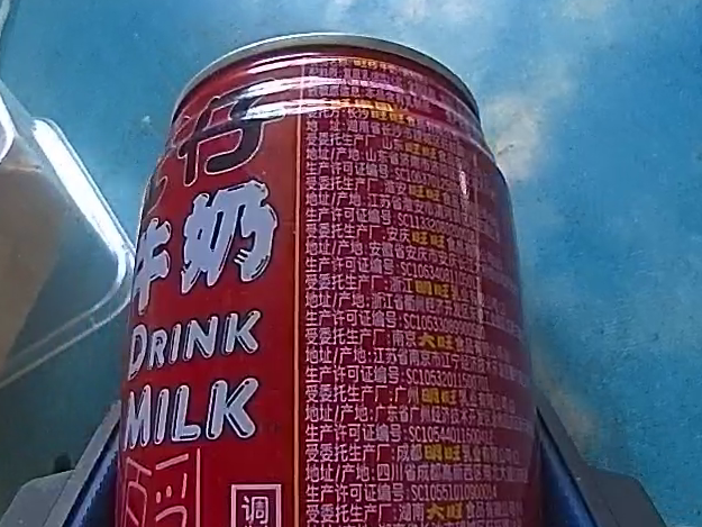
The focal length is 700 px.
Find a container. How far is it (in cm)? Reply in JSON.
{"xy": [327, 508], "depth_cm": 7.3}
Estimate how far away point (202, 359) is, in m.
0.082
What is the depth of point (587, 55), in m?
0.147
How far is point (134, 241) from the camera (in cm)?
18.1
